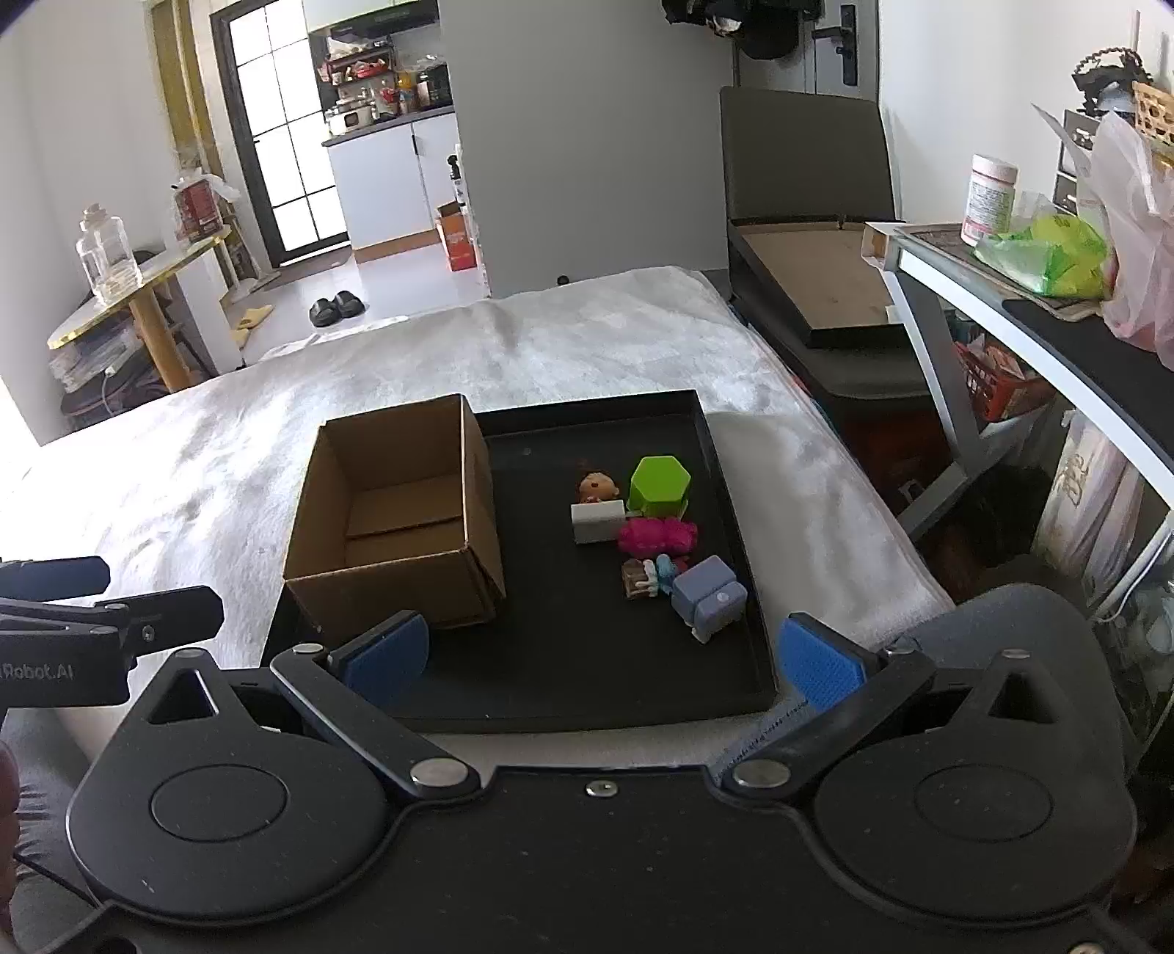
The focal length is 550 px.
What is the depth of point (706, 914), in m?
0.036
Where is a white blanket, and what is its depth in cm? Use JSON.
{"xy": [185, 488], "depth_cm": 64.0}
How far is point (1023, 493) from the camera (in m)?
0.695
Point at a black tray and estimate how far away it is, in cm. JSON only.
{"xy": [569, 657], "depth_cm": 41.1}
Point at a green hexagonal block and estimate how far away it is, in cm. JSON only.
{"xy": [658, 481], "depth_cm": 47.2}
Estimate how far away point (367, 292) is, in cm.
236.1
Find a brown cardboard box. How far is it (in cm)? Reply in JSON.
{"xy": [393, 525], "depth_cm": 51.9}
